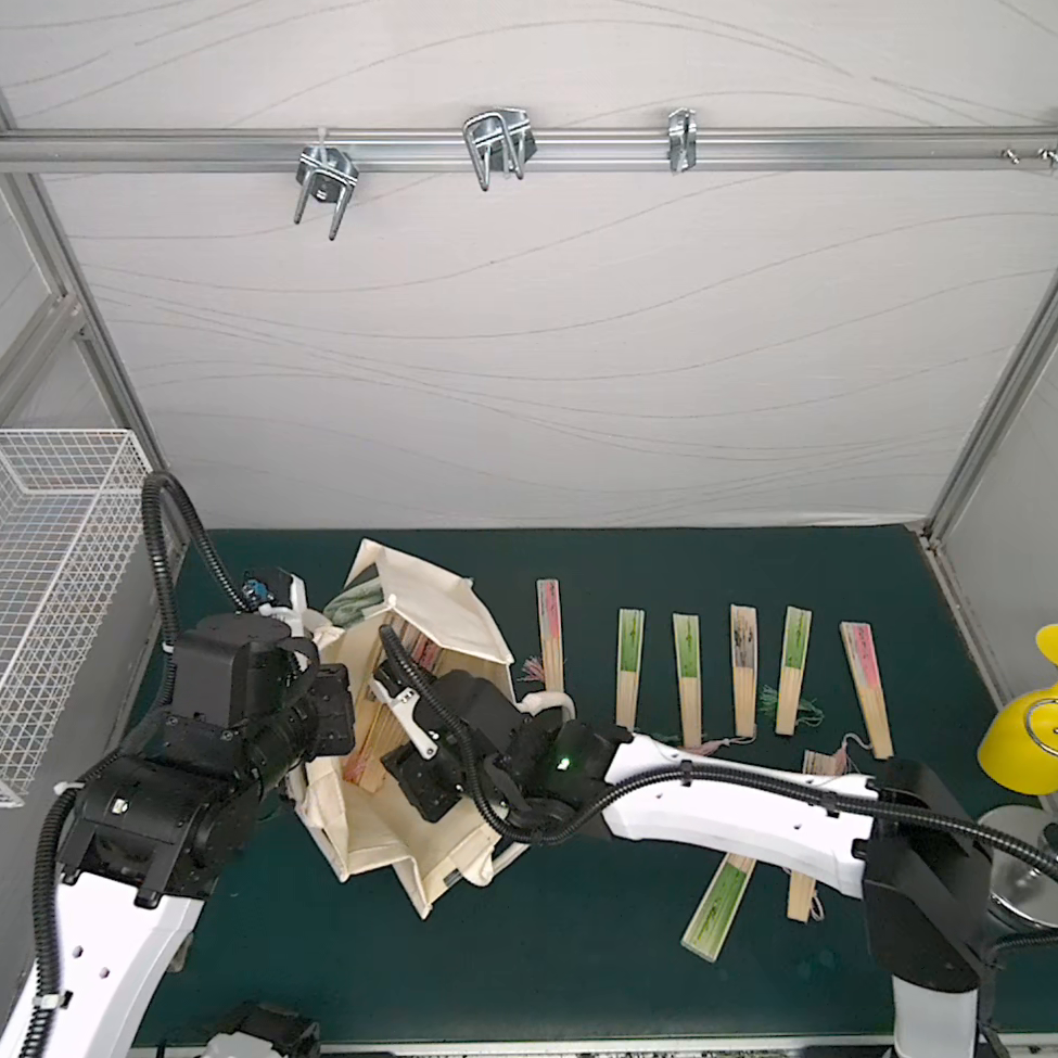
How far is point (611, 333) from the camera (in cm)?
100.9
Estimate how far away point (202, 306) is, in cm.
97.4
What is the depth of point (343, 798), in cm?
69.7
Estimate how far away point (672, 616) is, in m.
1.125
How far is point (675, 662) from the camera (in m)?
1.080
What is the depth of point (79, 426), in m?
0.990
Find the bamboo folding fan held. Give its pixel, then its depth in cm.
(629, 623), 112.4 cm
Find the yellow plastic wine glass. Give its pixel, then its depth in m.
(1029, 742), 0.687 m
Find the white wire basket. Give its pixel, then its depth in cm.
(39, 535), 79.2 cm
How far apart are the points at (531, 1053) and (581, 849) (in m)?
0.326
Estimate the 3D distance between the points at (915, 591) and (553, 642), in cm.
55.6
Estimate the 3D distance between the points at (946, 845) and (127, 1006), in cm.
49.4
